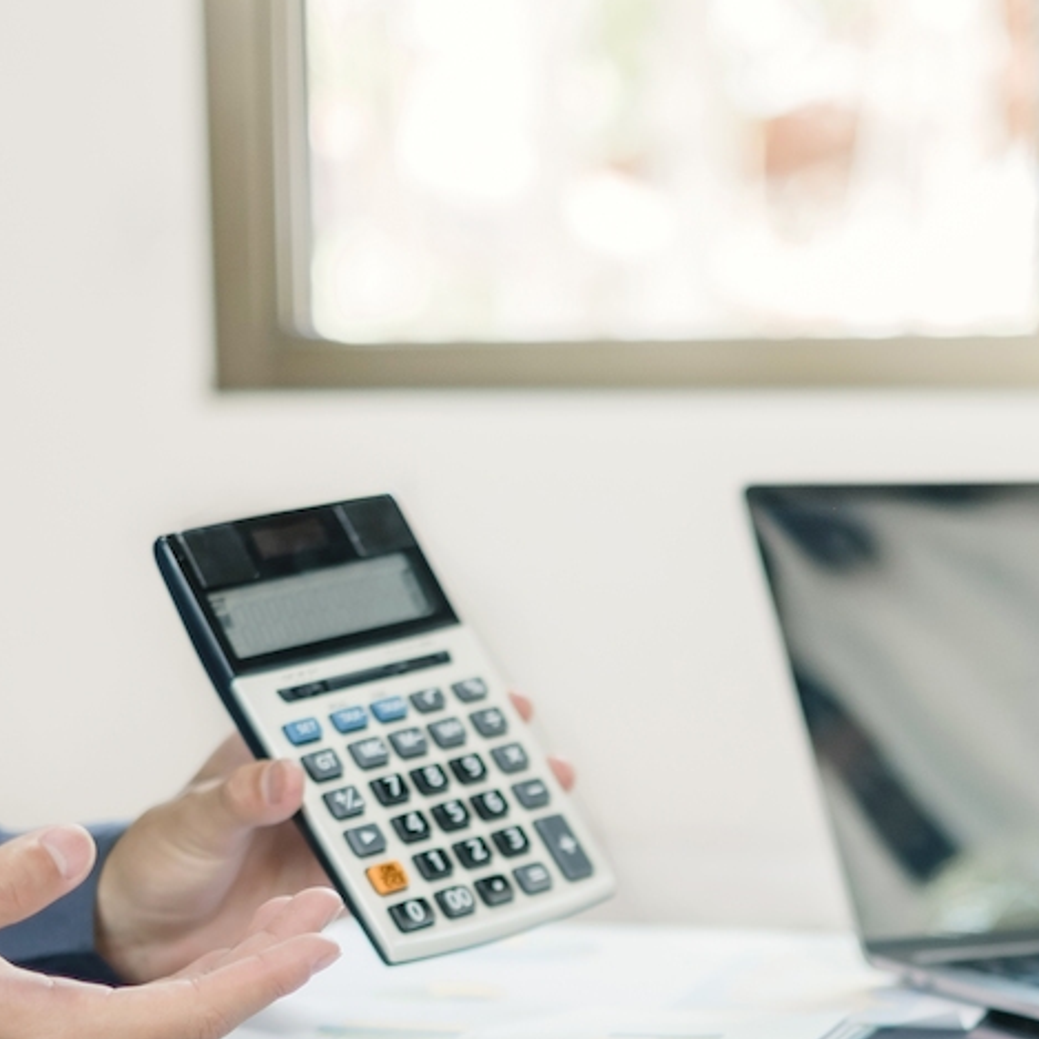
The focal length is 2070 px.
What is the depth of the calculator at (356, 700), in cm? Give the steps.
Endpoints: (255, 517), (512, 933)
True size: about 21.9 cm
Apparent size = sqrt((512 - 255)^2 + (933 - 517)^2) = 489 px
Depth = focal length * true size / apparent size = 2070 * 21.9 / 489 = 92.7 cm
